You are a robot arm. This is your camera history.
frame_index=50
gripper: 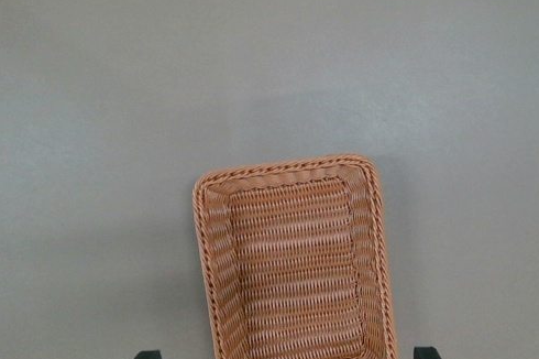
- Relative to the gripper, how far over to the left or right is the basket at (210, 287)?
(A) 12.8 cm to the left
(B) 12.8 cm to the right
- (A) 12.8 cm to the left
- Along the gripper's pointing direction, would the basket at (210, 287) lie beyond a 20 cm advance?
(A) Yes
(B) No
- (A) Yes
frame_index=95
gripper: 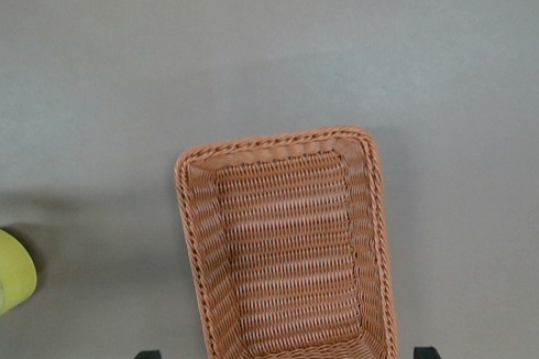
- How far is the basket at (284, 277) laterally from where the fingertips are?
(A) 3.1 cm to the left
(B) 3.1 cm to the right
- (A) 3.1 cm to the left
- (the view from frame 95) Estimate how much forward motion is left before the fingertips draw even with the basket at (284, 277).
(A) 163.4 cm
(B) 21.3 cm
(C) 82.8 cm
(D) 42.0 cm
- (D) 42.0 cm
